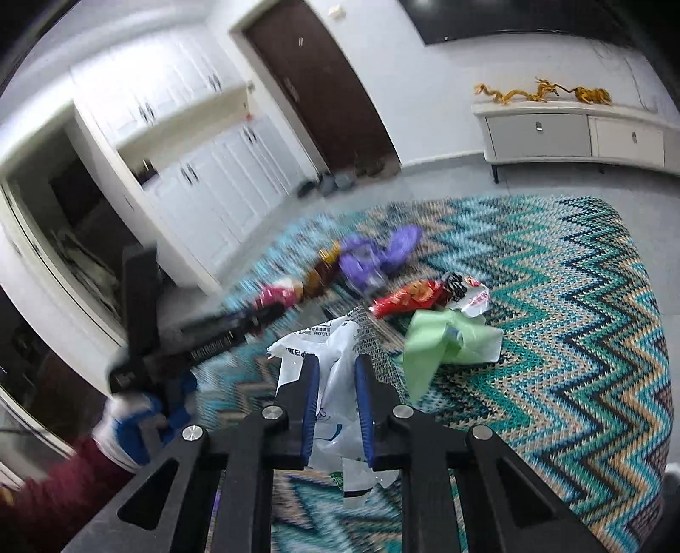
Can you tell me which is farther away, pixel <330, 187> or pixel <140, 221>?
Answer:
pixel <330, 187>
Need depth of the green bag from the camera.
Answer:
approximately 150 millimetres
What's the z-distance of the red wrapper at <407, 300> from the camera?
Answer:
approximately 219 millimetres
